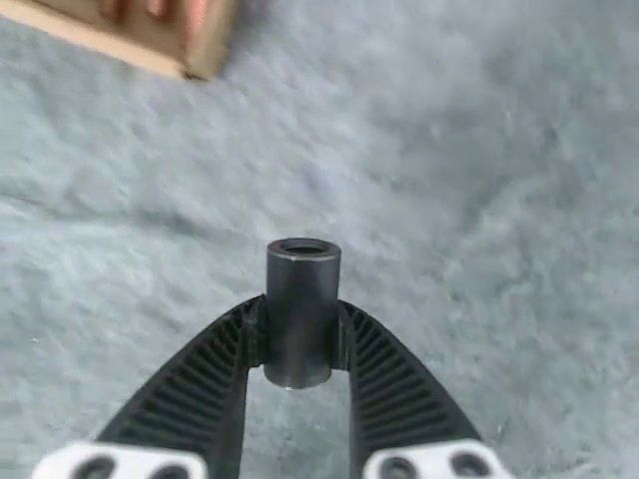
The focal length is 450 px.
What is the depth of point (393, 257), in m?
0.201
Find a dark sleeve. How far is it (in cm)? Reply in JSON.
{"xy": [303, 289], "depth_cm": 11.1}
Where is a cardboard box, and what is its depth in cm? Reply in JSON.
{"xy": [206, 44], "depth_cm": 16.5}
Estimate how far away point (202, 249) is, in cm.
20.0
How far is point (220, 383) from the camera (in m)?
0.095
